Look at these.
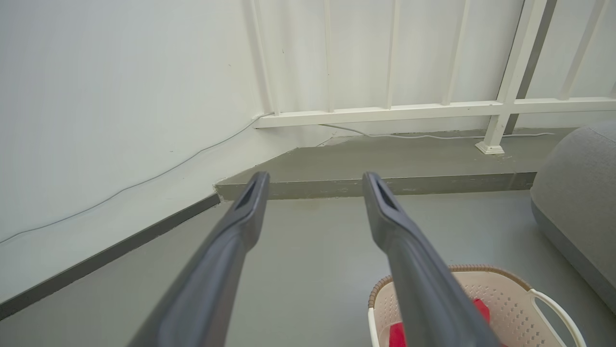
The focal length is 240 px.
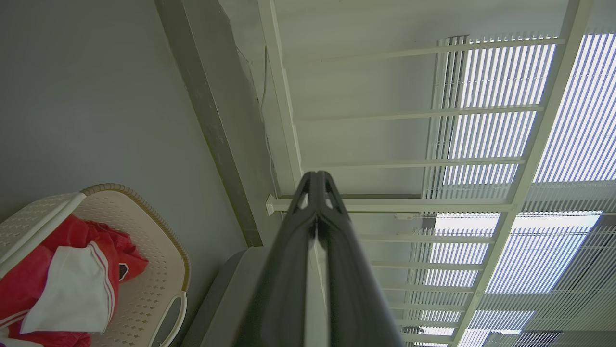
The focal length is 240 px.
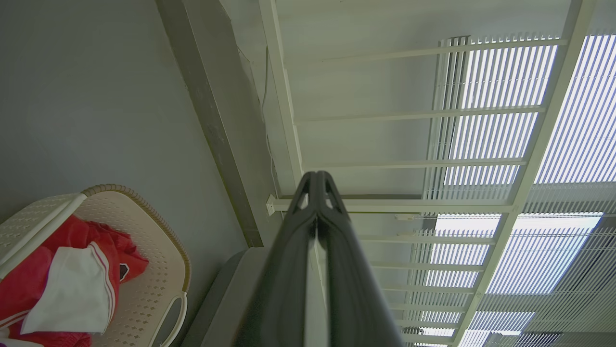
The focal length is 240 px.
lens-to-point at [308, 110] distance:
100 centimetres.
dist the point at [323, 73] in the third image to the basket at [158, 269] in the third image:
80 centimetres.
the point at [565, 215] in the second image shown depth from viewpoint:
96 centimetres.
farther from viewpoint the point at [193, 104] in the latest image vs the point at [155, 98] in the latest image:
The point at [193, 104] in the latest image.
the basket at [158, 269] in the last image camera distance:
45 centimetres.
